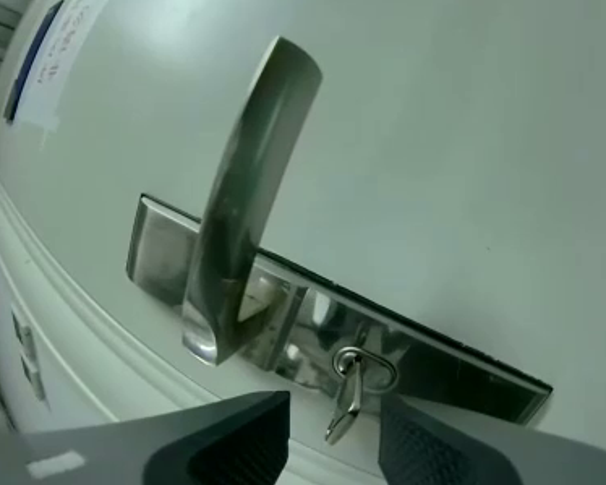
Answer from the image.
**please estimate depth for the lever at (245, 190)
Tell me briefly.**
The lever at (245, 190) has a depth from the camera of 8.2 cm.

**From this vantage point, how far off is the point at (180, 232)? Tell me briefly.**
From where the picture was taken, the point at (180, 232) is about 15.9 cm away.

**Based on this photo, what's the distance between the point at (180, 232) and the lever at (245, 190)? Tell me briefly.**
The lever at (245, 190) lies at a distance from the point at (180, 232) of about 10.0 cm.

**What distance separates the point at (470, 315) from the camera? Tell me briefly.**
Relative to the camera, the point at (470, 315) sits at a depth of 11.6 cm.

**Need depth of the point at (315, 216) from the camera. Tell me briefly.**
The depth of the point at (315, 216) is 14.1 cm.

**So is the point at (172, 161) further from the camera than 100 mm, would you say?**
yes

